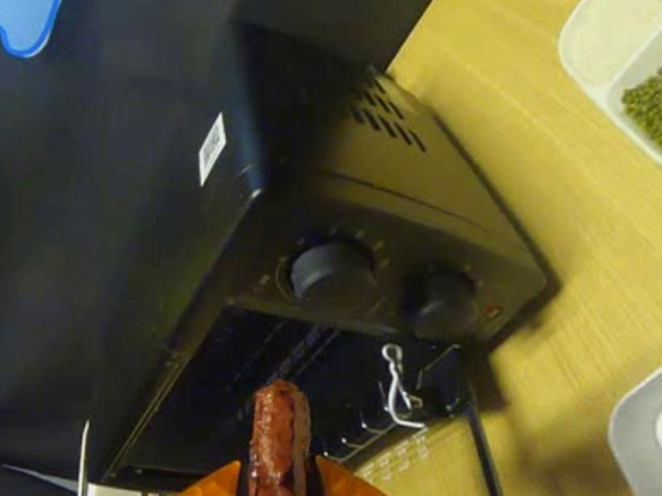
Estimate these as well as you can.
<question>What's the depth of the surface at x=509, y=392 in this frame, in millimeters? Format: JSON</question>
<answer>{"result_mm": 309}</answer>
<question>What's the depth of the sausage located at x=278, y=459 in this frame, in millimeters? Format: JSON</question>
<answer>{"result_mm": 109}</answer>
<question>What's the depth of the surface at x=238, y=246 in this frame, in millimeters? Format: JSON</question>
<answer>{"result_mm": 213}</answer>
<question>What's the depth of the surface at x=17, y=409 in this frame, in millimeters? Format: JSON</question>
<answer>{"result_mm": 725}</answer>
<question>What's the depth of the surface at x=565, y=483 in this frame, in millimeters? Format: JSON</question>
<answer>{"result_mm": 250}</answer>
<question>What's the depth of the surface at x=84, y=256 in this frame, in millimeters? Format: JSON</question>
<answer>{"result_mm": 593}</answer>
